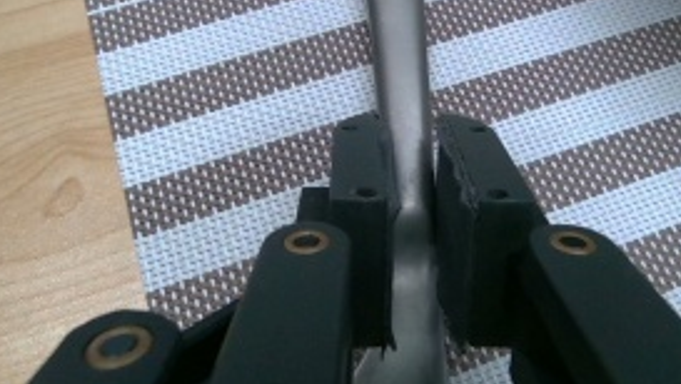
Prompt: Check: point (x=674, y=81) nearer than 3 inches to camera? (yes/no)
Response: no

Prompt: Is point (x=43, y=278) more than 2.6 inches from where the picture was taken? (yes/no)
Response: yes

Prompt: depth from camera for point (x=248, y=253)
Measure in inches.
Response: Close to 4.3 inches.

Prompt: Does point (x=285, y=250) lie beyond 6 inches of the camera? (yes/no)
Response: no

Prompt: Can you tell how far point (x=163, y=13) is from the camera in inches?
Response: That's 5.1 inches.

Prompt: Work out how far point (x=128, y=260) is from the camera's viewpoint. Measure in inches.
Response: 4.4 inches or so.

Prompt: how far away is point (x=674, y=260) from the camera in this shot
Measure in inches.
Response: Around 4.2 inches.

